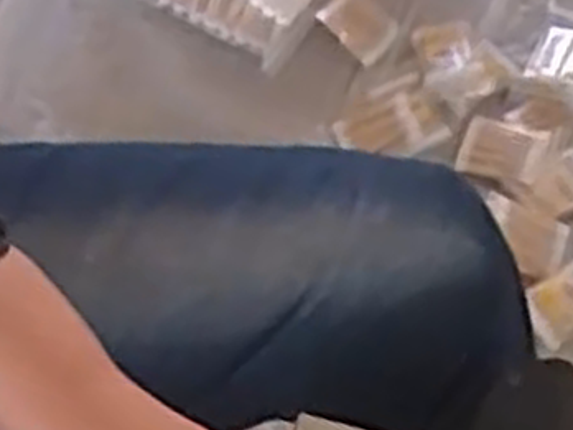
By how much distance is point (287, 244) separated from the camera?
0.588 meters

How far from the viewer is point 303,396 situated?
0.586 meters

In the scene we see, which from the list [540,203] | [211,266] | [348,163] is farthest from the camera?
[540,203]

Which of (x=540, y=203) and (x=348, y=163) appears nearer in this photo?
(x=348, y=163)

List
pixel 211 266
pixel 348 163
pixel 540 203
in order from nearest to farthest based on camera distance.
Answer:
1. pixel 211 266
2. pixel 348 163
3. pixel 540 203

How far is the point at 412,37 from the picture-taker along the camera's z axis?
1167mm

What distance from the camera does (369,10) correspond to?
113.8 centimetres

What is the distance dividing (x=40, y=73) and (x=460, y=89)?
0.404 metres

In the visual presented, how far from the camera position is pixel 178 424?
41.7 cm

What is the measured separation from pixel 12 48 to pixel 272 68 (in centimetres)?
25.8

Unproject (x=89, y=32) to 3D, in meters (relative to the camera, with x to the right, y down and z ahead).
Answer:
(-0.188, -0.175, 1.180)

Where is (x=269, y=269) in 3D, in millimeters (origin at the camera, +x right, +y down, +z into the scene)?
(-8, 25, 579)

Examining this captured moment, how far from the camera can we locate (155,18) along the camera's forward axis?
45.86 inches

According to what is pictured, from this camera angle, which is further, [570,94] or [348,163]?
[570,94]

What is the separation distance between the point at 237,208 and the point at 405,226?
86 mm

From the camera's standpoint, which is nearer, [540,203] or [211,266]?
[211,266]

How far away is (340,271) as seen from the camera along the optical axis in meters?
0.593

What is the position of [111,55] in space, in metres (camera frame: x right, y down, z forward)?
(-0.169, -0.154, 1.188)

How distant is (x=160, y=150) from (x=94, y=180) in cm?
4.4

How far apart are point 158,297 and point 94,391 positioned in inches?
6.08

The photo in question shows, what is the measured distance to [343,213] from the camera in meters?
0.609

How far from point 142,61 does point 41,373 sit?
813 mm

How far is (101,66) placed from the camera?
119.5 centimetres
